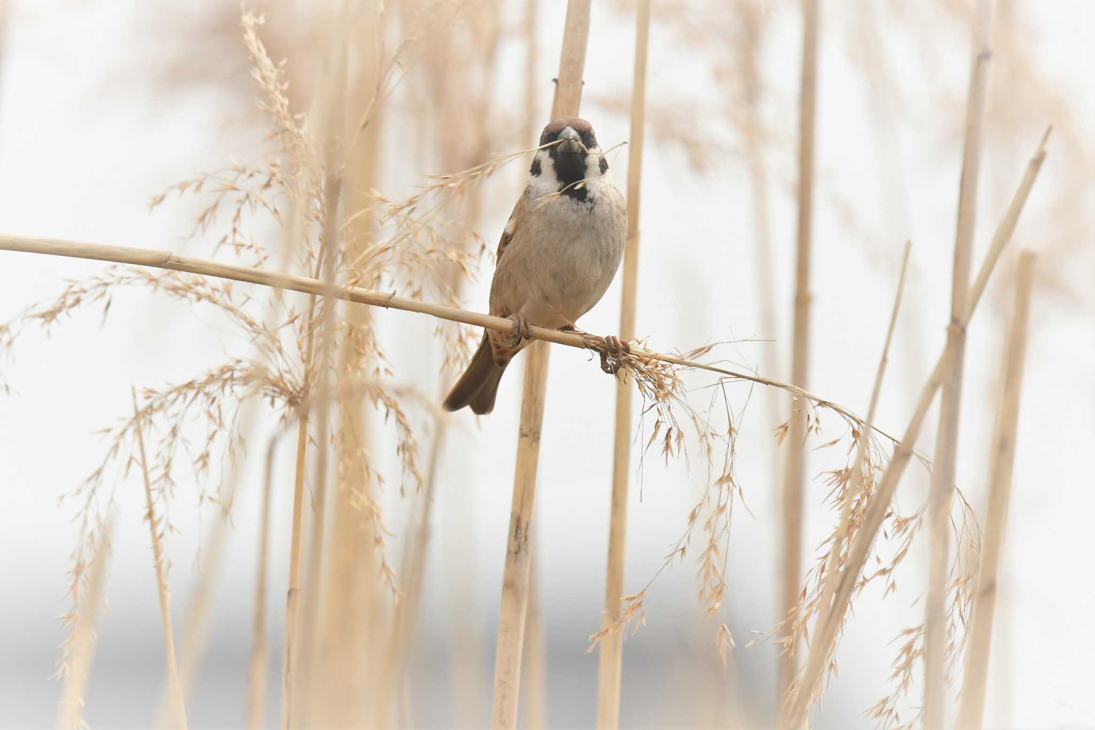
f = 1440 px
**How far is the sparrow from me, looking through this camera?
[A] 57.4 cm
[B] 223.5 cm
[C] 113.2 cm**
A

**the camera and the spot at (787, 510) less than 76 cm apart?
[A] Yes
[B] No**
A

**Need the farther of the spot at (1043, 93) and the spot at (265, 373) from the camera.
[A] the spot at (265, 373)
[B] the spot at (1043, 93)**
B

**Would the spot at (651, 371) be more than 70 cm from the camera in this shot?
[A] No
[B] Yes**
A

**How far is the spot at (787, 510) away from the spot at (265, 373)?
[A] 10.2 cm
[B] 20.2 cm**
B

